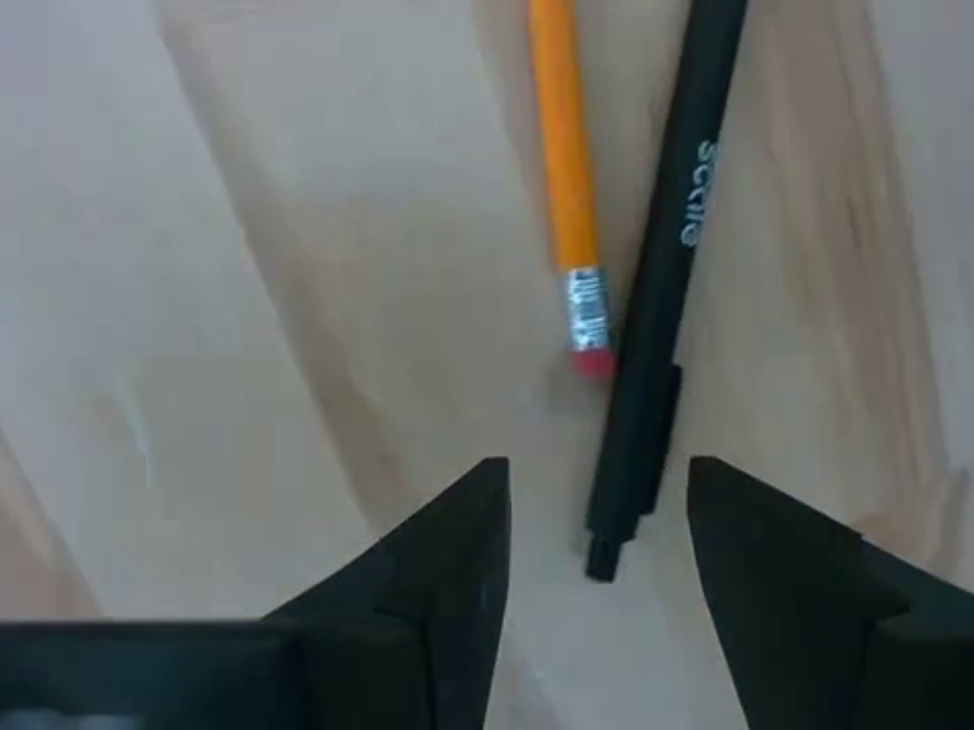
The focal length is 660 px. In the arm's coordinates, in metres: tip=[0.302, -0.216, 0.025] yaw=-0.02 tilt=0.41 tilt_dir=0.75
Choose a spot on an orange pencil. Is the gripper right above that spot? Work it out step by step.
Orange pencil: at (567, 165)
Going straight down, the gripper lands at: (569, 465)
Gap right in the image ~ -0.004 m
Gap up in the image ~ 0.054 m
Image right, in the arm's axes = (cos(yaw), sin(yaw)) = (cos(-0.02), sin(-0.02)) = (1.000, -0.020)
Image up, in the arm's axes = (-sin(yaw), cos(yaw)) = (0.020, 1.000)
Move = gap right * image right + gap up * image up = -0.004 * (1.000, -0.020) + 0.054 * (0.020, 1.000) = (-0.003, 0.054) m
New position = tip + move = (0.302, -0.216) + (-0.003, 0.054) = (0.299, -0.162) m
Distance to move = sqrt((-0.003)**2 + 0.054**2) = 0.054 m
Lined up (within 0.02 m)? 0.054 >= 0.02, so no
